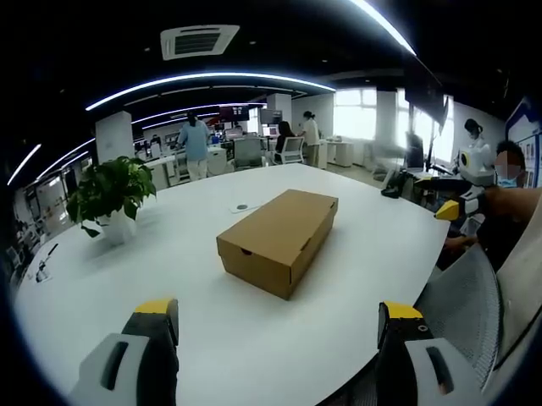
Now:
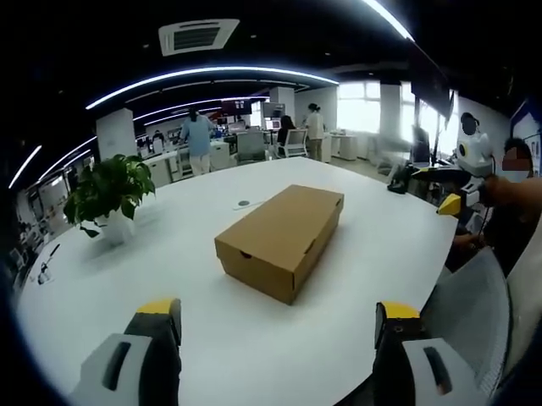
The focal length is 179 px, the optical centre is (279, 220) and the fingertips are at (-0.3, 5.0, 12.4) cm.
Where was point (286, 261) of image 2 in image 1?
[283, 257]
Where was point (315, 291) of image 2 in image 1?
[311, 289]
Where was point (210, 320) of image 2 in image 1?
[210, 316]
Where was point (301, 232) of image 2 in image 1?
[297, 231]
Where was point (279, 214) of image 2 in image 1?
[277, 215]
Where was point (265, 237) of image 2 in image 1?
[264, 236]
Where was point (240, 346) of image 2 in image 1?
[240, 339]
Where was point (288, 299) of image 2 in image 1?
[285, 293]
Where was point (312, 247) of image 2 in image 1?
[308, 244]
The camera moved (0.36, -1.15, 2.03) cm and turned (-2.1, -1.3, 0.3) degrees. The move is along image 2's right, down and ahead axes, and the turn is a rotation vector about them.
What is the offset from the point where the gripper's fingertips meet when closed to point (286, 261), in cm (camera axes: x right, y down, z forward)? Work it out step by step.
In image 1: (283, 257)
Lens distortion: small
Without the rotation = (283, 257) rotated by (2.1, 1.3, -0.3) degrees = (287, 250)
Disparity in y = 250 − 261 = -11 px
Pixels from centre = 250 − 220 = 30 px
Depth = (focal length × move down − pixels from centre × move ahead) ÷ disparity = (179 × (-1.15) − 30 × 2.03) ÷ (-11) = (-205.85 − 60.9) ÷ (-11) = -266.75 ÷ (-11) = 24.2 cm
Right of the camera ≈ 1.0 cm
Down from the camera ≈ 5.8 cm
Offset = (right, down, depth) − fingertips = (1.0, 5.8, 24.2) − (-0.3, 5.0, 12.4) = (1.3, 0.8, 11.8) cm
Is that point where the fingertips would close? no
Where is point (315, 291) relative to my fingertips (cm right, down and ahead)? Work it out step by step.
In image 1: (311, 289)
Lens distortion: too large to triangulate
Estimated depth ≈ 30.1 cm
Right of the camera ≈ 6.5 cm
Down from the camera ≈ 12.9 cm
Offset = (right, down, depth) − fingertips = (6.5, 12.9, 30.1) − (-0.3, 5.0, 12.4) = (6.8, 7.9, 17.7) cm
Is that point where the fingertips would close? no
